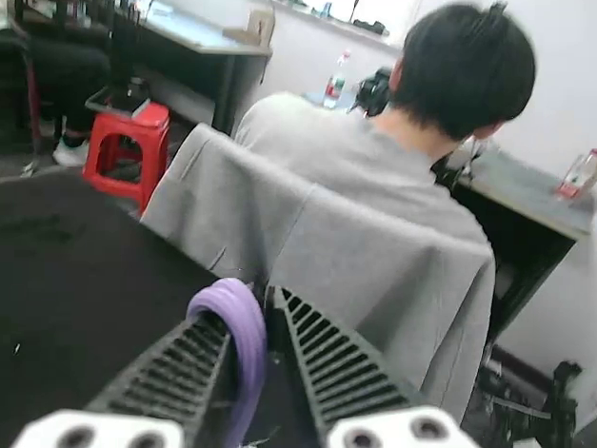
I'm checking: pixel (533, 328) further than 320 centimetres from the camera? Nope.
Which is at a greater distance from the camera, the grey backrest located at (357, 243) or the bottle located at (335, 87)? Farther: the bottle
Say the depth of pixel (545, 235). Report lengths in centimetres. Roughly 166.6 centimetres.
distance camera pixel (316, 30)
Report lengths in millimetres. Roughly 2327 millimetres from the viewpoint.
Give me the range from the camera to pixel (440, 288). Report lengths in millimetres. Roughly 602 millimetres from the viewpoint.
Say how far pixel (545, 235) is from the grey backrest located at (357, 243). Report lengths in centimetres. Approximately 135.3 centimetres.
